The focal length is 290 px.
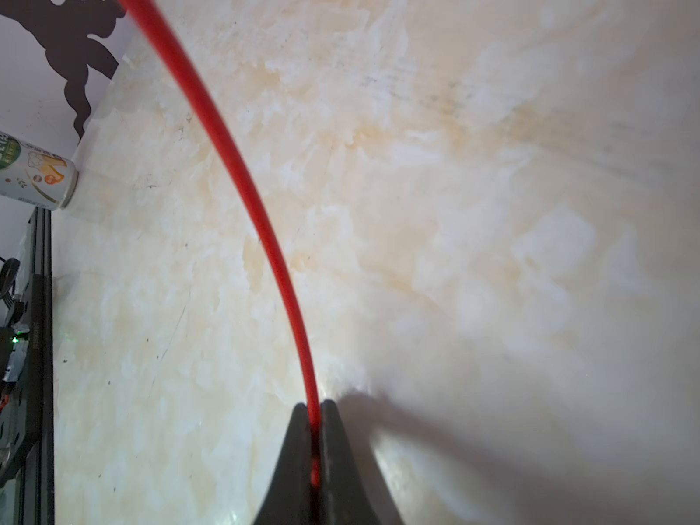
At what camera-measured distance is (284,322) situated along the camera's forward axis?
0.120 m

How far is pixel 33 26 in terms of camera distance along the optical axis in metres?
0.330

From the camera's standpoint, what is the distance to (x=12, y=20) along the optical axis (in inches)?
12.45

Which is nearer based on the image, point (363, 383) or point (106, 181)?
point (363, 383)

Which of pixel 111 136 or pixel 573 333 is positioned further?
pixel 111 136

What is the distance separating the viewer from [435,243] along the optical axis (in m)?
0.097

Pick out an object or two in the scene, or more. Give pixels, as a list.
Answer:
- cord (252, 204)

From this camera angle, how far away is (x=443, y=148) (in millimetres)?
103

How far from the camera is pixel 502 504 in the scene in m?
0.077

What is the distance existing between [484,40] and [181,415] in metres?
0.194

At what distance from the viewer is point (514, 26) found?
0.329 feet

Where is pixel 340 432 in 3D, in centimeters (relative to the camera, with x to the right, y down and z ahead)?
(-0.3, 4.2, 8.0)

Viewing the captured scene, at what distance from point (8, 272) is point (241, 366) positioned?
15.59 inches

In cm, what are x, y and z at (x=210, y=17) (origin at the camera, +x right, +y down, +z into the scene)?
(-12.0, -19.7, 23.0)

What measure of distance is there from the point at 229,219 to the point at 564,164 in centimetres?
14.2

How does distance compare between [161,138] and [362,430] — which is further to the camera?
[161,138]

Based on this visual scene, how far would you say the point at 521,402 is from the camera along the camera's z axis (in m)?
0.079

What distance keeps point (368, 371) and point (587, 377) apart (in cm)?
5.4
